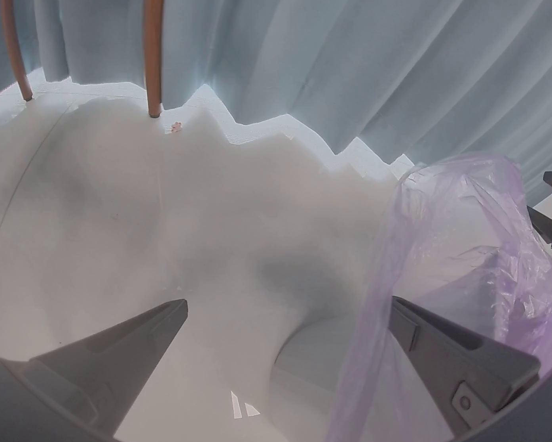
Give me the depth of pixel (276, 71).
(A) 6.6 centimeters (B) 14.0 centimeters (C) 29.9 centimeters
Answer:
(C) 29.9 centimeters
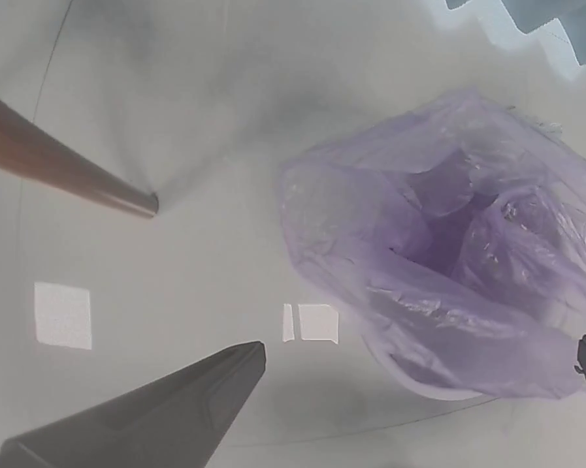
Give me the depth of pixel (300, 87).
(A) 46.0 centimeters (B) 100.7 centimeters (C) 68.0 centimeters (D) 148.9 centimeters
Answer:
(A) 46.0 centimeters
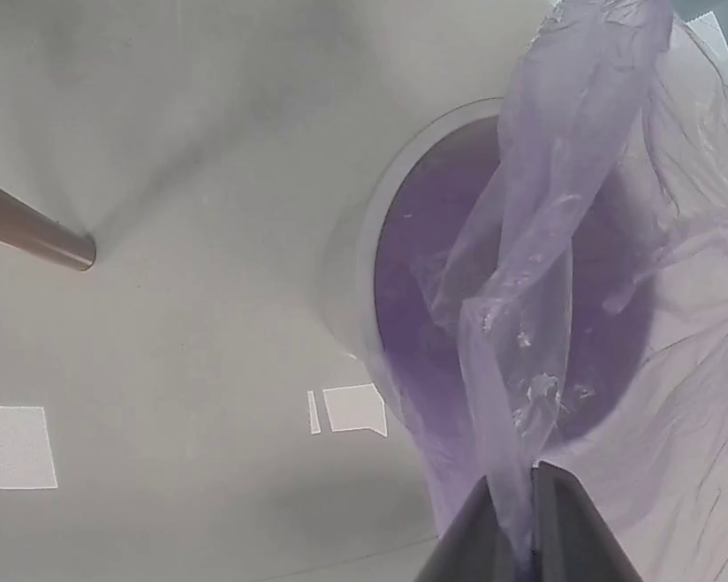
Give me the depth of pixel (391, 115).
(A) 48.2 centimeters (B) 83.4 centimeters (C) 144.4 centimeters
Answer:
(A) 48.2 centimeters
